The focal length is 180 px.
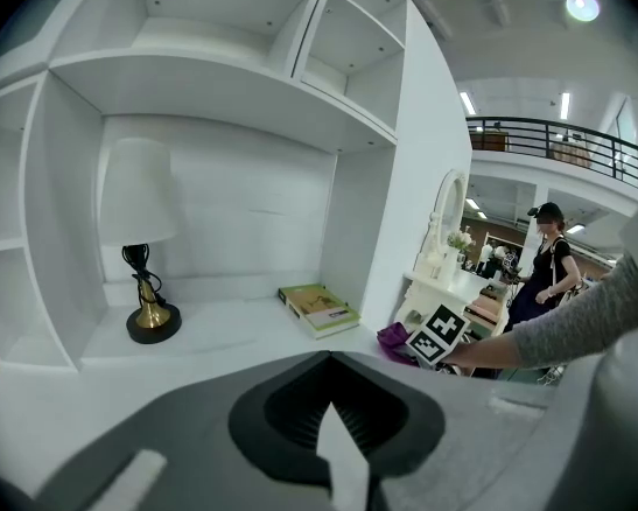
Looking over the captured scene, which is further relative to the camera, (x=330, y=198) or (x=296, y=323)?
(x=330, y=198)

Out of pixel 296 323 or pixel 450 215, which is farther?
pixel 450 215

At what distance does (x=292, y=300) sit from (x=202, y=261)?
28.4cm

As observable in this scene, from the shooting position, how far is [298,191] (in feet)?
1.799

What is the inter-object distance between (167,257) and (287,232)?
36.0 centimetres

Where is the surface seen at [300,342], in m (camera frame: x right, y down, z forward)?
(-0.046, 0.208, 0.393)

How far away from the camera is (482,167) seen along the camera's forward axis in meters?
2.389

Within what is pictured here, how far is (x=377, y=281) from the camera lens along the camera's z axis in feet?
3.062

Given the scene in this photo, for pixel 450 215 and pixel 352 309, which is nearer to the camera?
pixel 352 309

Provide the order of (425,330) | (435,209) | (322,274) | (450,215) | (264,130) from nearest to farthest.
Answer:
1. (425,330)
2. (264,130)
3. (322,274)
4. (435,209)
5. (450,215)

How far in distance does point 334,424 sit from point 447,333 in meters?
0.233

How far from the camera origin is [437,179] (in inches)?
40.02

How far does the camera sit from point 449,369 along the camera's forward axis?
0.248 metres

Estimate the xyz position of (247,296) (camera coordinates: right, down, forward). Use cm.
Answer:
(-22.6, 13.0, 53.1)

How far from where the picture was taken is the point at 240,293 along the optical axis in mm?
516

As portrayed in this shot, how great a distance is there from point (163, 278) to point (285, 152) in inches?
19.58

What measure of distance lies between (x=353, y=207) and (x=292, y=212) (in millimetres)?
197

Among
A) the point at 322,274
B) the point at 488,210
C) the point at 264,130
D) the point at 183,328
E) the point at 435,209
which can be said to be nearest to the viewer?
the point at 183,328

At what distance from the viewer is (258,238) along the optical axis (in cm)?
52.5

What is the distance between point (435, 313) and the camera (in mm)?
248

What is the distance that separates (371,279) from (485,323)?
3.096 feet

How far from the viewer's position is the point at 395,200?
816 mm

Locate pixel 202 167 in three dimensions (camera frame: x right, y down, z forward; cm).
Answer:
(-29.8, -22.7, 38.4)
